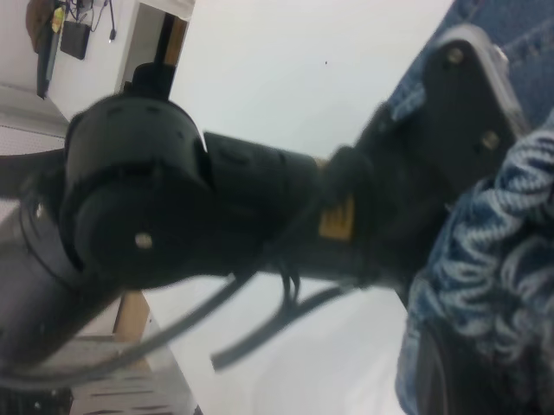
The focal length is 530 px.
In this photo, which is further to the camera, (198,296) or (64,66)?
(64,66)

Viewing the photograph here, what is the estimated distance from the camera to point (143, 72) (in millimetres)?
2498

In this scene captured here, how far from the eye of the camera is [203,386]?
0.650 m

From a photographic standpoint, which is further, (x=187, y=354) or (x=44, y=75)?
(x=44, y=75)

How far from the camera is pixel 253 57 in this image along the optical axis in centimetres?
64.8

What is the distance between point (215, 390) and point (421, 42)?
0.442 metres

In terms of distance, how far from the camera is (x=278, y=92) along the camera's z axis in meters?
0.591

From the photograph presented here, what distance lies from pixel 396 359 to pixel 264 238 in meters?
0.238

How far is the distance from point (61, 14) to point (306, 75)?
7.651ft

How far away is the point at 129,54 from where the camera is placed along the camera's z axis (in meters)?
1.704

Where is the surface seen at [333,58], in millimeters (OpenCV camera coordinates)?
(60, -150, 515)

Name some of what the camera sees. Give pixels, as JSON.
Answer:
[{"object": "ruched waistband", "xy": [485, 260]}]

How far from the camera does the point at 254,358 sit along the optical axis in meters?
0.569

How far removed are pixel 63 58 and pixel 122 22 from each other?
0.807 meters

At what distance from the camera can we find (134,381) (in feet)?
4.919

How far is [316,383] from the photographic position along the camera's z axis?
48.5 cm

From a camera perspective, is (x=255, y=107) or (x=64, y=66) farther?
(x=64, y=66)

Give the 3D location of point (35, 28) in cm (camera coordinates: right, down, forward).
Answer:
(-122.6, -95.2, 275.0)
